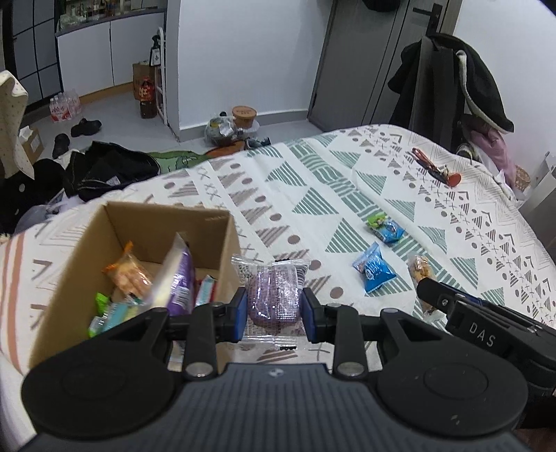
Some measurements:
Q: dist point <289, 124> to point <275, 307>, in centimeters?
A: 168.5 cm
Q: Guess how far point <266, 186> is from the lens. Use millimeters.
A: 434 mm
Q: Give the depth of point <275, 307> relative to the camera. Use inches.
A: 5.4 in
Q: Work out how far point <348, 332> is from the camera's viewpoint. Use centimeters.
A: 8.1 cm
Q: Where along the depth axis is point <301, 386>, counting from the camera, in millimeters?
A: 54 mm
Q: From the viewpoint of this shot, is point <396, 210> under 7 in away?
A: no
